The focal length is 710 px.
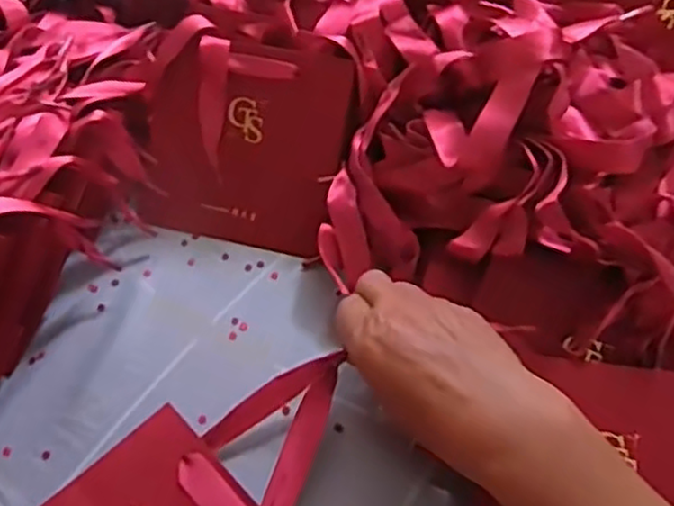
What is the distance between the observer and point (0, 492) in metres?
0.404

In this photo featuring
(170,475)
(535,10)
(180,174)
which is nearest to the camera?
(170,475)

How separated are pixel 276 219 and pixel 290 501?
192mm

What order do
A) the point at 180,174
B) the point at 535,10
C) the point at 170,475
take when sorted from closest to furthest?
the point at 170,475 → the point at 535,10 → the point at 180,174

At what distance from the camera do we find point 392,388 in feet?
1.169

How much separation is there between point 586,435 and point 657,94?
0.225 meters

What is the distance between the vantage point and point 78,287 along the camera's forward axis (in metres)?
0.484

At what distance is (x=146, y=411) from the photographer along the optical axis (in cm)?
43.6

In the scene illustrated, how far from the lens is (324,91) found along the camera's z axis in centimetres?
47.6

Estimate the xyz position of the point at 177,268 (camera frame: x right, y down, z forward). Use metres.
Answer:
(-0.114, 0.011, 0.496)

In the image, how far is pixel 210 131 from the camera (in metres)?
0.494

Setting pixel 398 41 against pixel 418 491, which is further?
pixel 398 41

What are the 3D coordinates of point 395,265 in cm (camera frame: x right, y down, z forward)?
(3.6, 0.7, 46.5)

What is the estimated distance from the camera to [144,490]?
0.403 meters

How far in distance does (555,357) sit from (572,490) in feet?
0.344

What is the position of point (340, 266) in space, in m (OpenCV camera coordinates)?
(0.001, 0.009, 0.467)

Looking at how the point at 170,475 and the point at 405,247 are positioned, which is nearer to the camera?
the point at 170,475

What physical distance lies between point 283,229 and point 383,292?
134mm

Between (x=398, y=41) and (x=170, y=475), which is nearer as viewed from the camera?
(x=170, y=475)

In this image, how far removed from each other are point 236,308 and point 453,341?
176 millimetres

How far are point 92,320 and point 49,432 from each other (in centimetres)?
7.8

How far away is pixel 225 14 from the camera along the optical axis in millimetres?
499

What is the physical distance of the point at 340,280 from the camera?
0.465 meters
